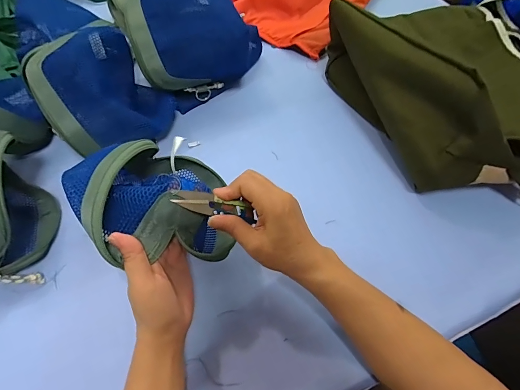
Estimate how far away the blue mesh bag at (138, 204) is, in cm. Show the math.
Edges: (61, 183), (225, 183)
True span ≈ 16.9 cm
Span in pixels = 225 − 61 = 164 px
Focal length ≈ 310 px
Distance from the camera = focal length × true span ÷ span in pixels = 310 × 16.9 ÷ 164 = 31.9 cm
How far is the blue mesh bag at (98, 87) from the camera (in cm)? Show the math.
Edges: (73, 31), (159, 140)
True span ≈ 20.8 cm
Span in pixels = √((159 − 73)² + (140 − 31)²) = 139 px
Distance from the camera = focal length × true span ÷ span in pixels = 310 × 20.8 ÷ 139 = 46.4 cm
